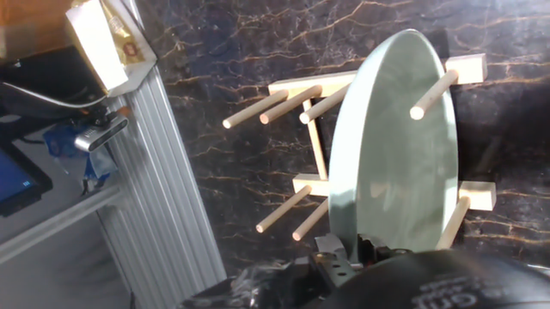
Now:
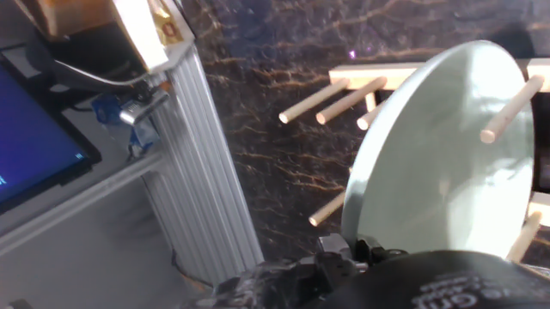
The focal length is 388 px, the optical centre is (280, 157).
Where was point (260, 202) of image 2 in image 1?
[228, 229]
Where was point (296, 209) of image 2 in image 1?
[267, 233]
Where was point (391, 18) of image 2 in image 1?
[357, 24]
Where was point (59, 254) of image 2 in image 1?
[3, 306]
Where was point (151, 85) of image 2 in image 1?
[109, 111]
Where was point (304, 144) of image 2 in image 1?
[274, 160]
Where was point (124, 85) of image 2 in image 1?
[80, 108]
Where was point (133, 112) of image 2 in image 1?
[89, 138]
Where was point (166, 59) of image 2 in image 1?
[126, 79]
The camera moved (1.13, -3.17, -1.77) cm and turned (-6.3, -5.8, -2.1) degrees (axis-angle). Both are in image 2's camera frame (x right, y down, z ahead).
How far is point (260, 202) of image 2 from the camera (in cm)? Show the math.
Same point in image 1: (228, 229)
Lens distortion: small
With the camera's turn undone = (228, 229) rotated by (6.3, 5.8, 2.1) degrees = (266, 184)
Shift in y = 184 - 202 = -18 px
Pixels from centre = 184 - 157 = 27 px
Depth = (focal length * move down - pixels from centre * move ahead) / shift = (388 * (-3.17) - 27 * (-1.77)) / (-18) = (-1229.96 - (-47.79)) / (-18) = -1182.17 / (-18) = 65.7 cm
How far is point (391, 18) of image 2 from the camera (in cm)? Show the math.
Same point in image 1: (357, 24)
Lens distortion: small
With the camera's turn undone = (357, 24) rotated by (6.3, 5.8, 2.1) degrees = (410, -26)
Shift in y = -26 - 18 = -44 px
Pixels from centre = -26 - 157 = -183 px
Depth = (focal length * move down - pixels from centre * move ahead) / shift = (388 * (-3.17) - (-183) * (-1.77)) / (-44) = (-1229.96 - 323.91) / (-44) = -1553.87 / (-44) = 35.3 cm
